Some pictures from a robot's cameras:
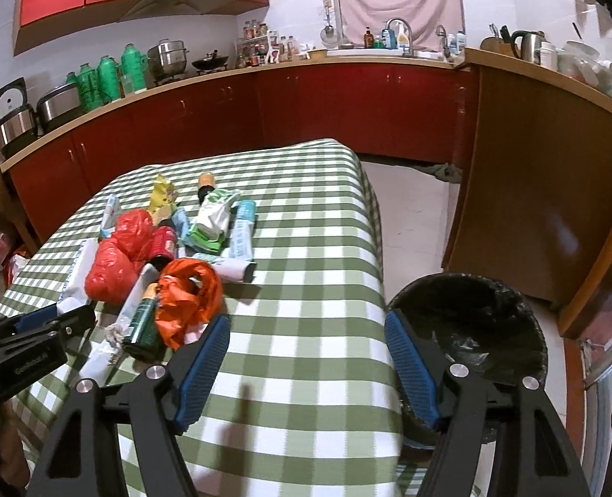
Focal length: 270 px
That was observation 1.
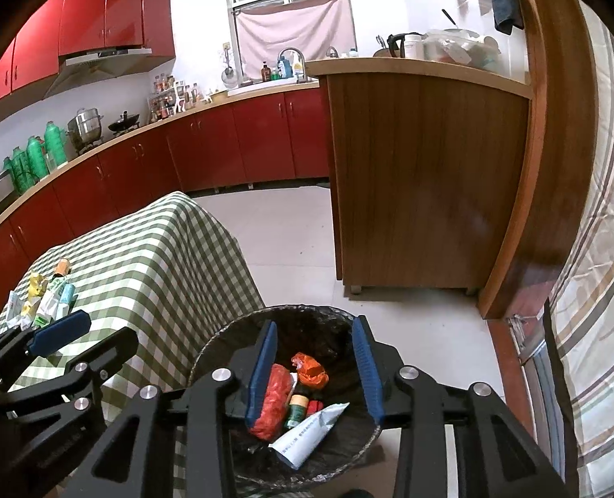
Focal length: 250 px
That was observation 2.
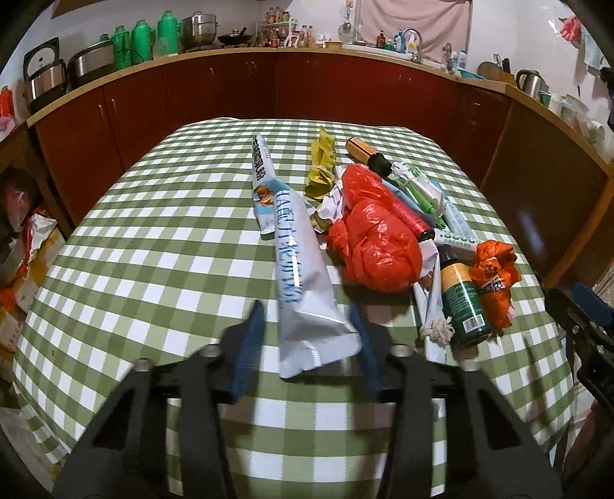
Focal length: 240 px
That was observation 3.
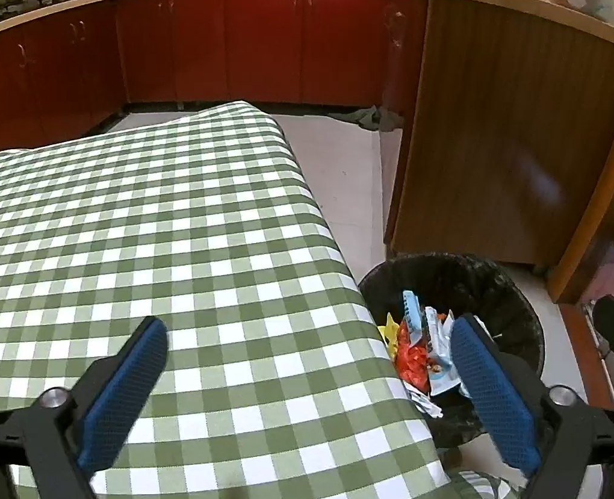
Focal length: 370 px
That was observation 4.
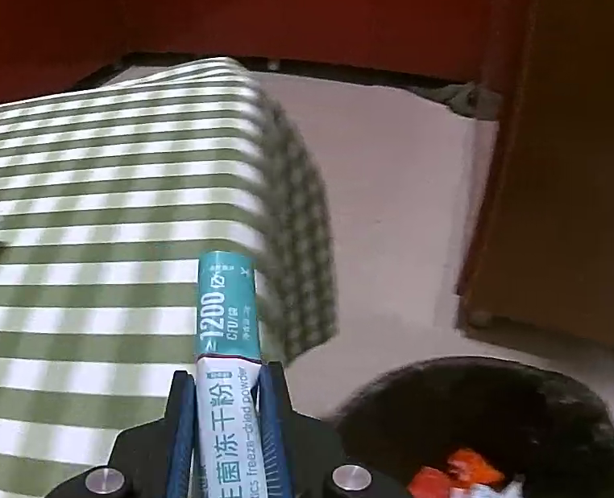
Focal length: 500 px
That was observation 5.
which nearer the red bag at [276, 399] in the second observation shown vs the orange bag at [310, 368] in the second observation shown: the red bag
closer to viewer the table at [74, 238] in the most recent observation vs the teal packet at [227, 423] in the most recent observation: the teal packet
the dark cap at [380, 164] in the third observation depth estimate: 23.1 centimetres
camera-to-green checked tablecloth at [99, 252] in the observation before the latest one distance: 26.1 centimetres
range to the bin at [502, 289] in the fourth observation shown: 40.1 centimetres
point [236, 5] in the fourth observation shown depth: 150.5 centimetres
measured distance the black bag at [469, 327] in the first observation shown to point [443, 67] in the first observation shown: 160.2 centimetres
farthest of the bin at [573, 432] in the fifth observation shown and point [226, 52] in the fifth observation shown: point [226, 52] in the fifth observation shown
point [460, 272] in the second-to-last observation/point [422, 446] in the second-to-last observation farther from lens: point [460, 272] in the second-to-last observation
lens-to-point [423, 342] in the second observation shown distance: 70.2 centimetres
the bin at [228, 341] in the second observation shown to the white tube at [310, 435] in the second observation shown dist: 15.3 centimetres
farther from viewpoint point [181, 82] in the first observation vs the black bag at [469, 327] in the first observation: point [181, 82] in the first observation
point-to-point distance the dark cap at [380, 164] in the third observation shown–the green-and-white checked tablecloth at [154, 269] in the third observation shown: 23.1 centimetres
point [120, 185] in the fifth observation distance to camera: 26.1 centimetres
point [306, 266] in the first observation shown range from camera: 20.1 centimetres
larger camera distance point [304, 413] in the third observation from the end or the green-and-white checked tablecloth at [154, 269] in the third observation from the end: the green-and-white checked tablecloth at [154, 269] in the third observation from the end
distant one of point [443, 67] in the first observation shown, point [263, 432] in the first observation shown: point [443, 67] in the first observation shown
